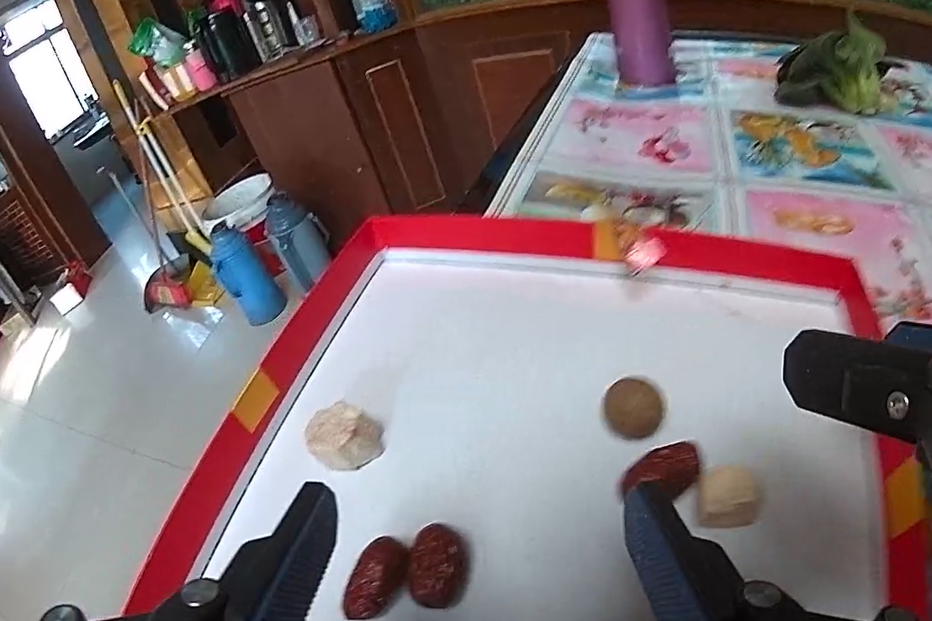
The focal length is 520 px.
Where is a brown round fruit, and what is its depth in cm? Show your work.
Location: (631, 406)
Edges: (602, 408), (664, 408)
Apparent size = 664 - 602 = 62 px
Actual size ~ 2.3 cm
Distance from the camera = focal length * actual size / apparent size = 520 * 2.3 / 62 = 19.3 cm
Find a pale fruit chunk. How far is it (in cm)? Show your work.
Location: (341, 433)
Edges: (317, 411), (368, 462)
Apparent size = sqrt((368 - 317)**2 + (462 - 411)**2) = 72 px
Actual size ~ 2.9 cm
Distance from the camera = focal length * actual size / apparent size = 520 * 2.9 / 72 = 20.9 cm
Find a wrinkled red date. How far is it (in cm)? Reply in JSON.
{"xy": [383, 566], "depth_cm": 15.8}
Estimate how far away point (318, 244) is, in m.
1.546
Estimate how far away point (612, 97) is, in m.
0.442
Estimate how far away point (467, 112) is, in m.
1.386
